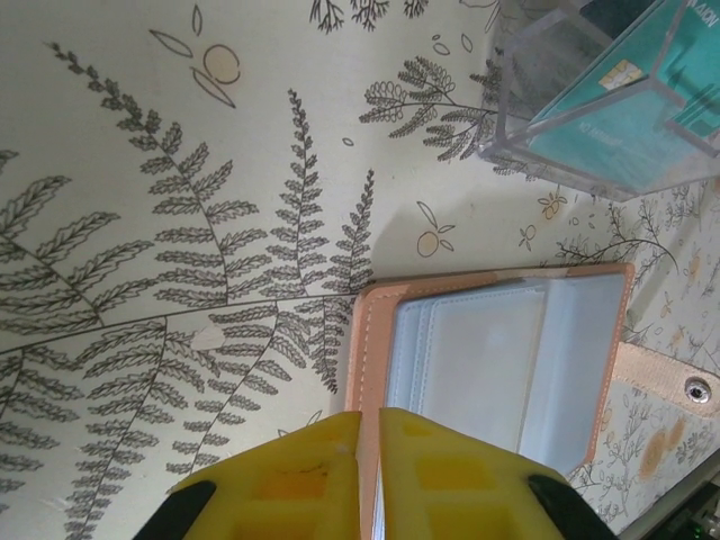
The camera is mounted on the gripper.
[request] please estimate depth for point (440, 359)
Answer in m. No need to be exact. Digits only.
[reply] 0.13
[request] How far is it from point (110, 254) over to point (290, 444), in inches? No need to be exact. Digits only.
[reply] 2
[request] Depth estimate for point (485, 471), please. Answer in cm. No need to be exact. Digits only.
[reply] 7
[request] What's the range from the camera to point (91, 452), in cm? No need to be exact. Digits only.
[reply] 9
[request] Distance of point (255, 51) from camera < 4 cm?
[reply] No.
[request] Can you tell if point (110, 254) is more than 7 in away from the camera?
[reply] No.
